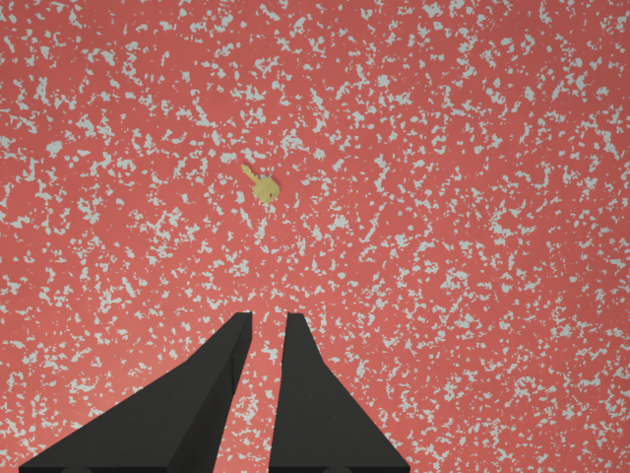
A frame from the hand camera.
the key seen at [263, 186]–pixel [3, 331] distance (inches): 12
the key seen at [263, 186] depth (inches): 15
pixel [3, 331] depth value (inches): 15
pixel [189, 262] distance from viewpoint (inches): 15
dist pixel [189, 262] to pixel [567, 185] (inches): 16
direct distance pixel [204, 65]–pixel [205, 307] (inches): 10
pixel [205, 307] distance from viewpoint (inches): 15
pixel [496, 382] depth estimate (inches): 17
